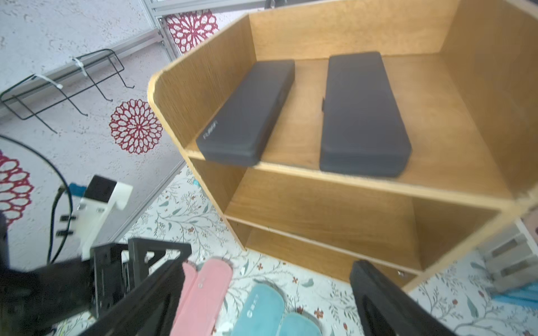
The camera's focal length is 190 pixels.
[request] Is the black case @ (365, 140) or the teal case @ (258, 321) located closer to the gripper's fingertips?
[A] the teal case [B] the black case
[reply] B
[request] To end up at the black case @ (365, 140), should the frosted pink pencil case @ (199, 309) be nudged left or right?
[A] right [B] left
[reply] A
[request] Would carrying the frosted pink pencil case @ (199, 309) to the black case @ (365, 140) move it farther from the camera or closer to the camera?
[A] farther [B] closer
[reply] B
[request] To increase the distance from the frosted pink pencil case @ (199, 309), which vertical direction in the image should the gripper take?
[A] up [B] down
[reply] A
